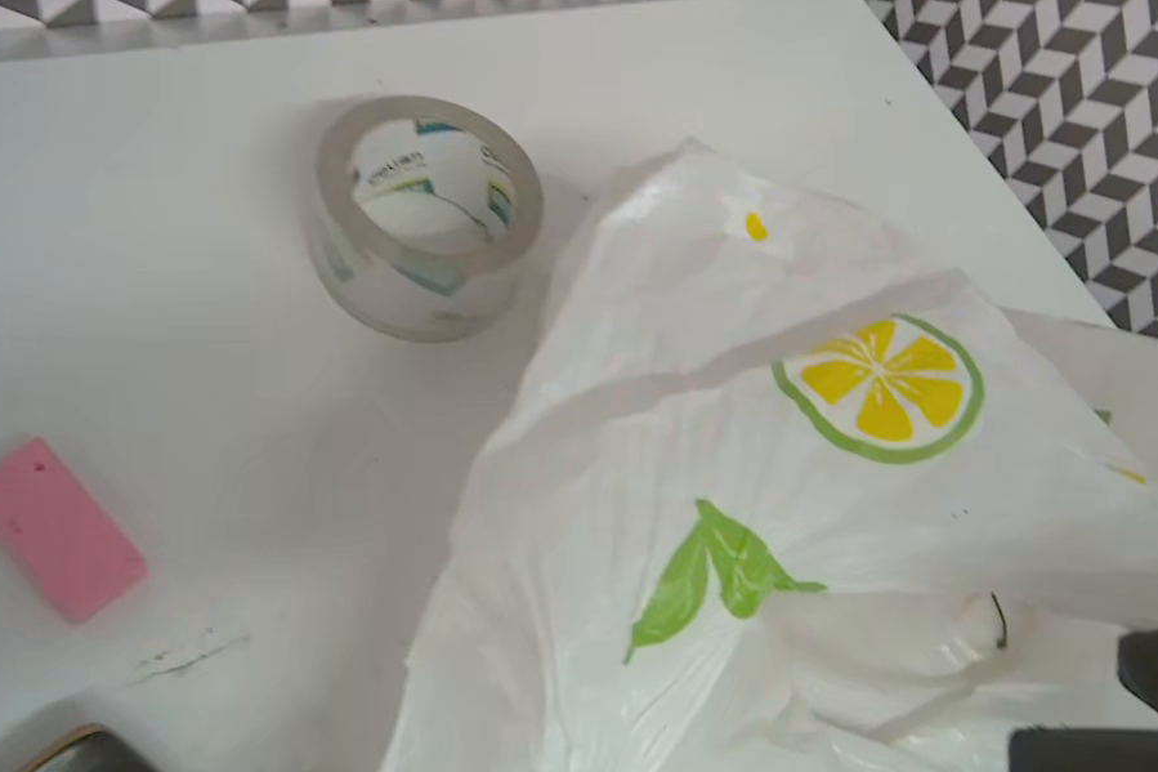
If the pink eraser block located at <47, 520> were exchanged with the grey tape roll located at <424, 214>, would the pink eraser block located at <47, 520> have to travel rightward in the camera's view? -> Yes.
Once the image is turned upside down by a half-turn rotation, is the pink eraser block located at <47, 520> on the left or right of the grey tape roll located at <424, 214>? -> Right.
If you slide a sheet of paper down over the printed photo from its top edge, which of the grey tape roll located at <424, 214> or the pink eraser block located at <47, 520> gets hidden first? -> The grey tape roll.
